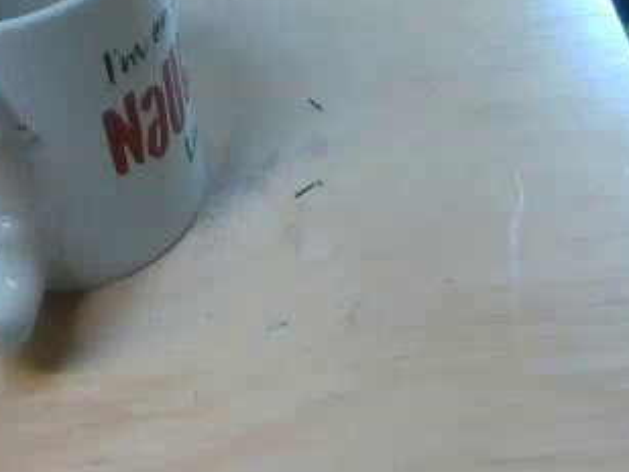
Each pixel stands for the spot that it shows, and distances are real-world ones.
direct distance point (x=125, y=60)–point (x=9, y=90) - 3.0 cm
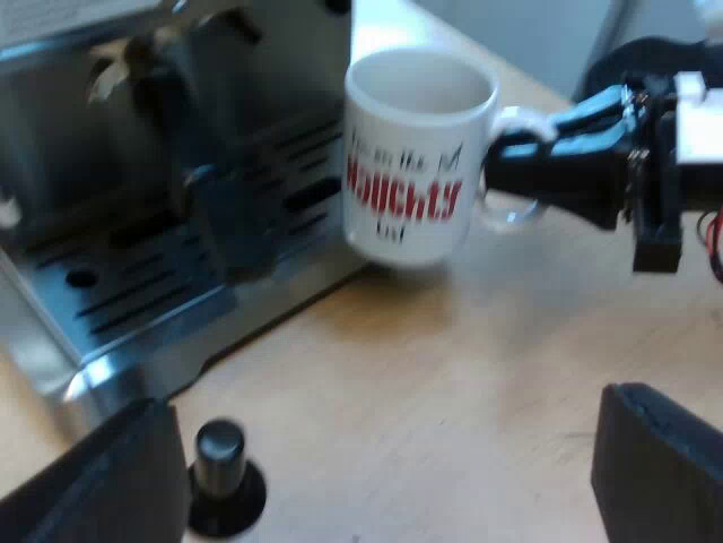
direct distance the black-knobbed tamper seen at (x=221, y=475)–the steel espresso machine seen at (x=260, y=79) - 27.9 cm
